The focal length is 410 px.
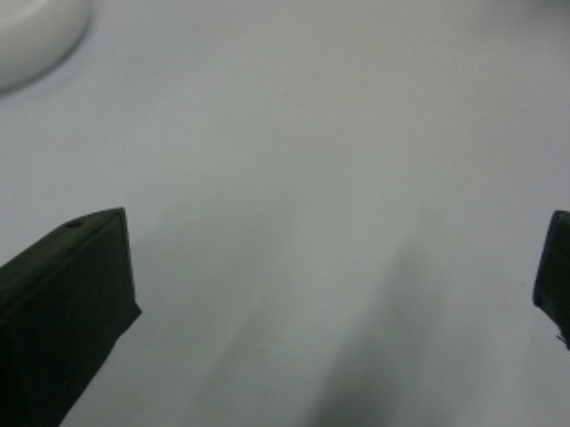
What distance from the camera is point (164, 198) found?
16.2cm

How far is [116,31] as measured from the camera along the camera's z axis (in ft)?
0.693

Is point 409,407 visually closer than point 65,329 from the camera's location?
No

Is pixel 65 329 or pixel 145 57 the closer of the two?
pixel 65 329

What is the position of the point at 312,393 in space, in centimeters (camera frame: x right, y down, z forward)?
(0.9, 5.7, 13.0)

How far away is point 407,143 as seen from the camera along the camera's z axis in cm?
18.7

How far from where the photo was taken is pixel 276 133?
18.4 centimetres

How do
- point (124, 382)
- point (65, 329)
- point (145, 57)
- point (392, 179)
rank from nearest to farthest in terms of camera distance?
point (65, 329)
point (124, 382)
point (392, 179)
point (145, 57)

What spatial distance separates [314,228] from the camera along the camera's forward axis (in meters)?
0.160

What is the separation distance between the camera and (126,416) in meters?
0.123

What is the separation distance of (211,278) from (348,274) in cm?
4.9

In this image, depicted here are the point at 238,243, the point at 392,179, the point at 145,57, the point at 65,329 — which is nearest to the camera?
the point at 65,329

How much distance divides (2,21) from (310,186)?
0.141 metres

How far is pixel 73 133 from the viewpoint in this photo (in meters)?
0.175

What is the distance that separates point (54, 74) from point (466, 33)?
0.221 metres

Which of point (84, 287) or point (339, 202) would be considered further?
point (339, 202)

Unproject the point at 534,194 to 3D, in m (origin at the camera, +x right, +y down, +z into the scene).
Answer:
(0.110, -0.008, 0.178)

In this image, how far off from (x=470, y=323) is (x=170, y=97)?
0.157 m

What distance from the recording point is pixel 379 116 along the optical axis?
7.68 inches

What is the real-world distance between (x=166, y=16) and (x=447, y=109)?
6.12 inches

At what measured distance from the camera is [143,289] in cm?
14.3

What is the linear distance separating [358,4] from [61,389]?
0.245 meters

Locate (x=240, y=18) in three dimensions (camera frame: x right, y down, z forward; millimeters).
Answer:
(-24, -108, 225)
